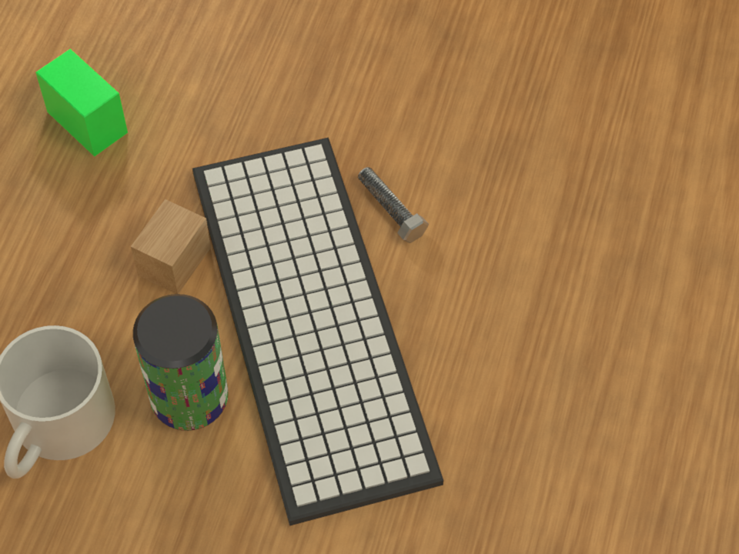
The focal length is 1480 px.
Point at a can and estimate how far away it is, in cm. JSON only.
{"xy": [182, 361], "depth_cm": 113.8}
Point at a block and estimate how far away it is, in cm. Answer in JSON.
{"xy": [82, 101], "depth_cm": 133.8}
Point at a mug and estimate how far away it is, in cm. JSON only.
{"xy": [52, 388], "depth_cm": 125.5}
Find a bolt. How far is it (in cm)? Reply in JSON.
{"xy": [393, 206], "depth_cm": 133.5}
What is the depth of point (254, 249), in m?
1.316
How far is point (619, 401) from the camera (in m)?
1.258
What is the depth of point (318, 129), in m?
1.401
